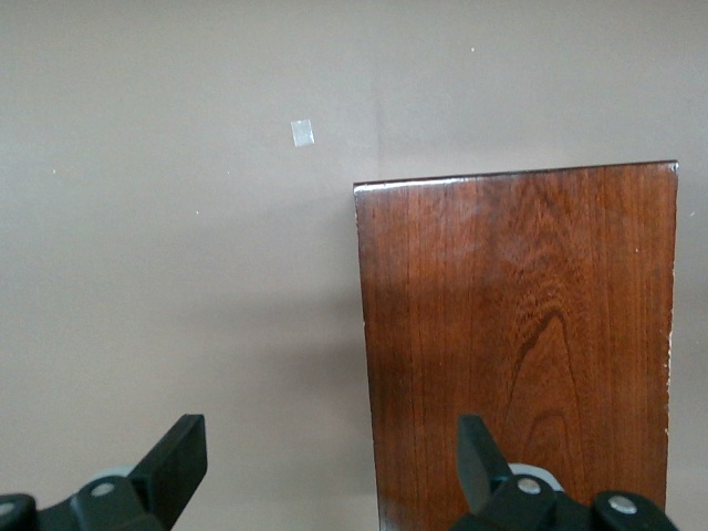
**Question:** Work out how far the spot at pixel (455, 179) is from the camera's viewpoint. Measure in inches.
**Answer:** about 13.2 in

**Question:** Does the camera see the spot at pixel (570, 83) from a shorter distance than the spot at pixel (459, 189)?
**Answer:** no

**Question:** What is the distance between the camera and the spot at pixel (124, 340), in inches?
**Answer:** about 22.2 in

